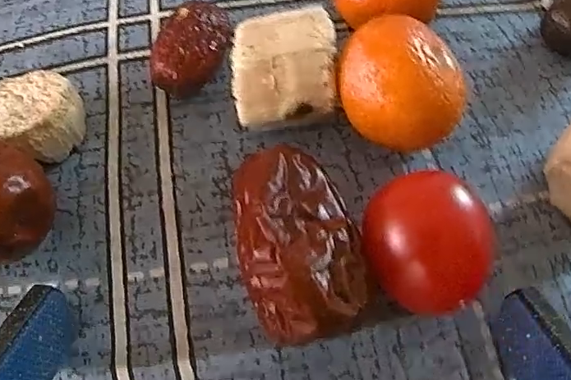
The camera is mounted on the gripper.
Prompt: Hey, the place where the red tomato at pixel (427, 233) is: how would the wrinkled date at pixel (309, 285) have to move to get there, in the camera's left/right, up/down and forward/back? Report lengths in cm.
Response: 2.3 cm to the right, 0.9 cm up, 0.4 cm forward

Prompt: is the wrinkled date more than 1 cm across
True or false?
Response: true

